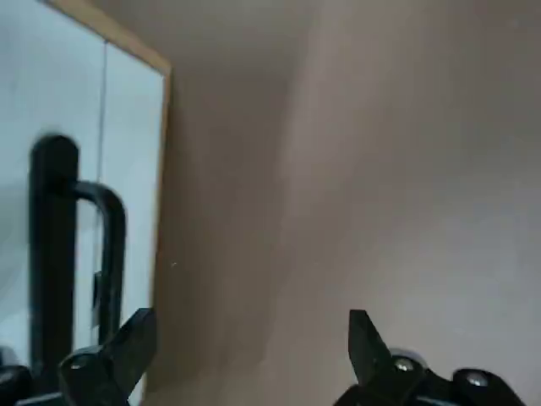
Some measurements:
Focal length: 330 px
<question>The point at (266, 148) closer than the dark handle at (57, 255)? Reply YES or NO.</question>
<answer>NO</answer>
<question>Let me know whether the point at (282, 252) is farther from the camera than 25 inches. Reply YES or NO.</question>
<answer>NO</answer>
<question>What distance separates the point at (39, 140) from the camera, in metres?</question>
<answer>0.150 metres</answer>
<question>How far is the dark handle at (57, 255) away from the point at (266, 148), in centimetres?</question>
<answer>18.5 centimetres</answer>
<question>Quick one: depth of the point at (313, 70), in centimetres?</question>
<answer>28.4 centimetres</answer>
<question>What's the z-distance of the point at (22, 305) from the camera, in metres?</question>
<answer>0.157 metres</answer>
